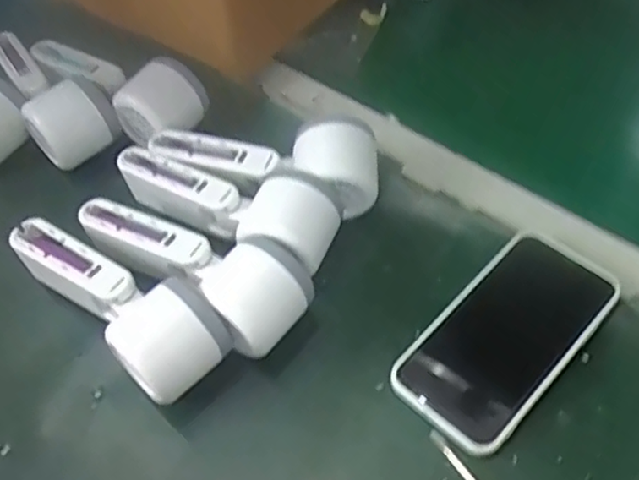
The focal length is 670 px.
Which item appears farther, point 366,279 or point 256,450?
point 366,279

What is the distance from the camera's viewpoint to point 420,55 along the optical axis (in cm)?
71.4

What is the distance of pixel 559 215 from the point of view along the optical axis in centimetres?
45.8

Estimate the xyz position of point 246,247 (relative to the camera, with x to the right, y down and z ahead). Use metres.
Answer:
(-0.044, 0.004, 0.403)

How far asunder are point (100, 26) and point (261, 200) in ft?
0.971

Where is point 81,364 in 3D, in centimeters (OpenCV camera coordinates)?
(-15.1, 7.9, 42.6)

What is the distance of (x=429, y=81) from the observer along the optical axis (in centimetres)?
74.6

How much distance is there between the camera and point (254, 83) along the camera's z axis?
54.9 centimetres

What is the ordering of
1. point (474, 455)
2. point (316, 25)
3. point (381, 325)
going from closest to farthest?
1. point (474, 455)
2. point (381, 325)
3. point (316, 25)

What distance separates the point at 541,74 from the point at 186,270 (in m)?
0.665

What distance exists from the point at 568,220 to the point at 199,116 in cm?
28.9

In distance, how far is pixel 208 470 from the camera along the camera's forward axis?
379mm

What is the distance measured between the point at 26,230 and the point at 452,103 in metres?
0.525

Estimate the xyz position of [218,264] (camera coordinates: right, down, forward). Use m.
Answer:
(-0.062, 0.015, 0.413)

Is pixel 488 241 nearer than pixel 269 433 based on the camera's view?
No

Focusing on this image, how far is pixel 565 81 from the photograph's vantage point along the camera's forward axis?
36.98 inches

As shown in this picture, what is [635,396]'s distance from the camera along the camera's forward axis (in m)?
0.387

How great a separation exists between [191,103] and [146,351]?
222 mm

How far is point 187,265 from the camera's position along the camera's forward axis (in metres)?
0.414

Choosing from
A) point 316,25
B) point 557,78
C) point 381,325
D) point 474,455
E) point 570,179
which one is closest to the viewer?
point 474,455

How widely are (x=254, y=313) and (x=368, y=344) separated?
0.077m

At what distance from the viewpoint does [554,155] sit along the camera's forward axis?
1026mm

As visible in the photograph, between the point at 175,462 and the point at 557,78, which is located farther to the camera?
the point at 557,78
